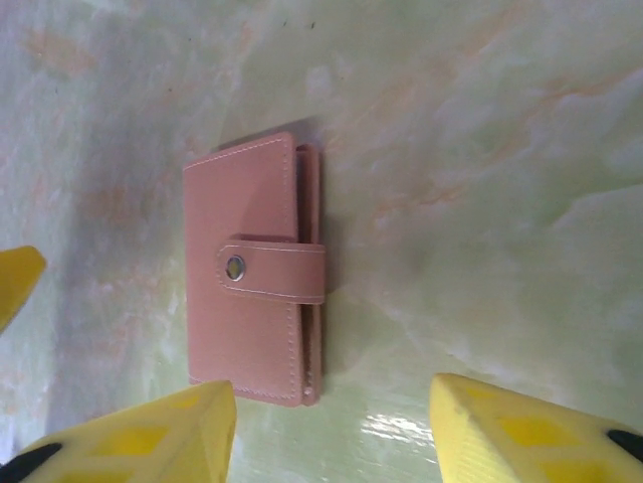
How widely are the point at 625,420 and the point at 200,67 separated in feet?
0.753

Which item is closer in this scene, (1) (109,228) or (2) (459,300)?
(2) (459,300)

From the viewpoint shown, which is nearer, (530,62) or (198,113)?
(530,62)

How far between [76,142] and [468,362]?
32.7 centimetres

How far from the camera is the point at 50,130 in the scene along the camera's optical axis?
34.3 centimetres

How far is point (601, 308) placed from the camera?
0.336 feet

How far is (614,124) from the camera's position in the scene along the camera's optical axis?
101mm

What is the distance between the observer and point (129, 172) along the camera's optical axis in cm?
25.6

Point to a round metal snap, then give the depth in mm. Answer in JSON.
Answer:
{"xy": [234, 267], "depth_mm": 157}

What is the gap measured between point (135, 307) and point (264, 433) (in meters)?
0.127

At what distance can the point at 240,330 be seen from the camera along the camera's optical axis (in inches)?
6.39

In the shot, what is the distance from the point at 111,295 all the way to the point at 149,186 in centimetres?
8.7

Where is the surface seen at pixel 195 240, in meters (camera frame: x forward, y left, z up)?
(0.182, 0.060, 0.001)

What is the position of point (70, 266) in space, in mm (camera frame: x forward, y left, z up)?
(313, 205, -19)

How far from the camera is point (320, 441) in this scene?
0.158 meters

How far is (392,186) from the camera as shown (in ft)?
0.460

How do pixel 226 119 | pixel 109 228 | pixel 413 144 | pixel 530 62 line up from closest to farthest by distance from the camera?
pixel 530 62 < pixel 413 144 < pixel 226 119 < pixel 109 228

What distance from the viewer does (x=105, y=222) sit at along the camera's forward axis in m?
0.276
